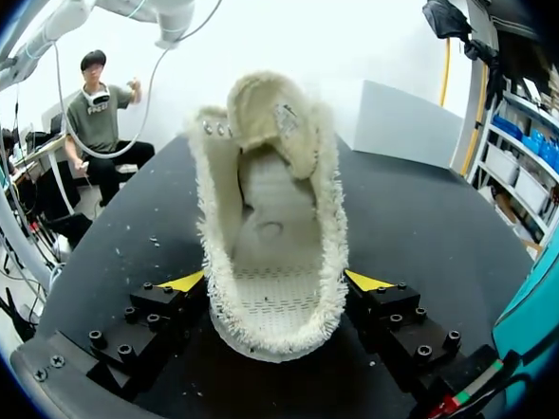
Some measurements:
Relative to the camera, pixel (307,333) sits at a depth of 3 in.
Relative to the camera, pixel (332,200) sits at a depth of 4 in.
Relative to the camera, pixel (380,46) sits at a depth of 42 in.
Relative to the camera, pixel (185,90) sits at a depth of 49 in.
